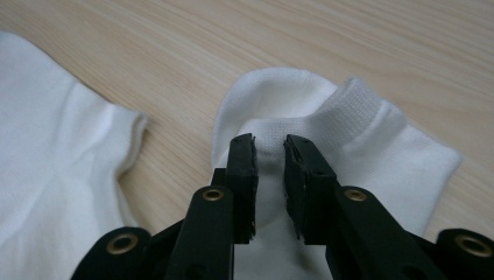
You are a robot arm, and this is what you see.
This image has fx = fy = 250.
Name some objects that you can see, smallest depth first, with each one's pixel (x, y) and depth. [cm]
- white cloth garment: [368, 142], 11.8 cm
- white cloth garment: [64, 148], 12.4 cm

